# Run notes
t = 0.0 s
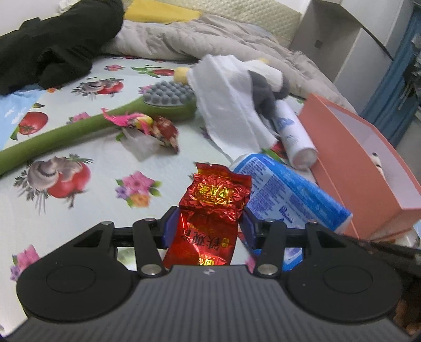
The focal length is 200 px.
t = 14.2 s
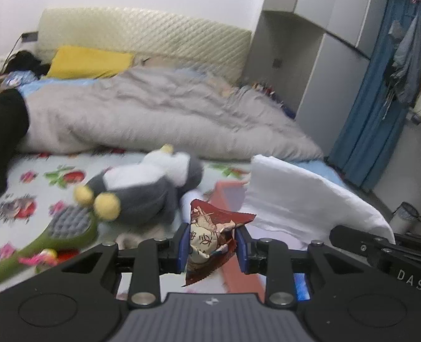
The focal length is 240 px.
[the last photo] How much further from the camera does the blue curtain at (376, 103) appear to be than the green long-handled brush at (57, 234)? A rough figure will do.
58in.
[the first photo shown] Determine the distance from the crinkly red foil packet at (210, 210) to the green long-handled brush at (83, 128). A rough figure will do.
9in.
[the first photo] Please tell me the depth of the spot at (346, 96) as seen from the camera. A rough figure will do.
68in.
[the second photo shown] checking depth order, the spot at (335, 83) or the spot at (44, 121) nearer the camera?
The spot at (44, 121).
